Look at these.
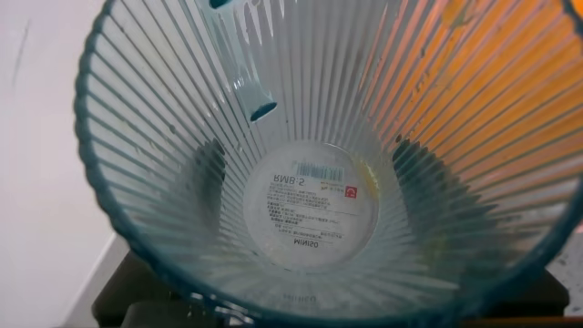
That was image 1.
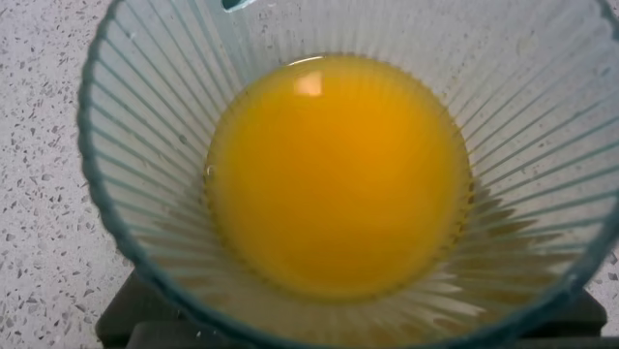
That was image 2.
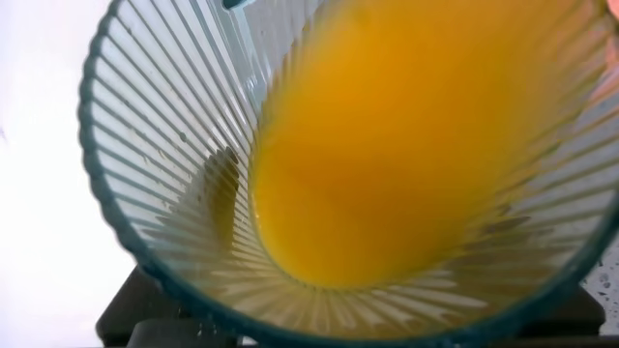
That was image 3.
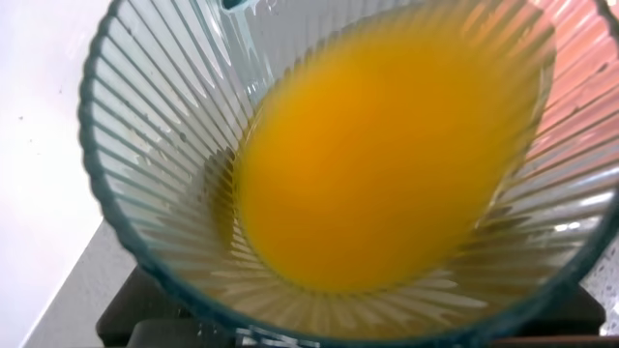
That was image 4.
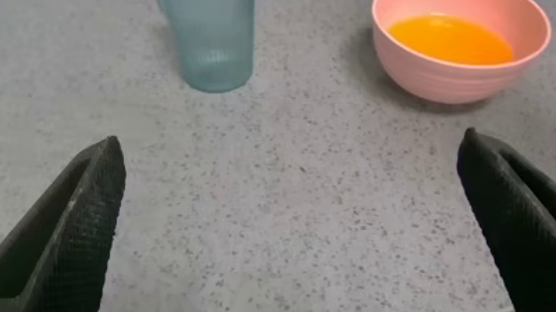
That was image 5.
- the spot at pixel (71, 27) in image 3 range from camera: 291 mm
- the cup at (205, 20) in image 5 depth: 369 mm
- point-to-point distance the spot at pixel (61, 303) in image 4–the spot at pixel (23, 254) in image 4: 164 mm
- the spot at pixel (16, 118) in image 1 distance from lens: 333 mm
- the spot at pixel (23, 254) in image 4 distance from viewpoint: 498 mm
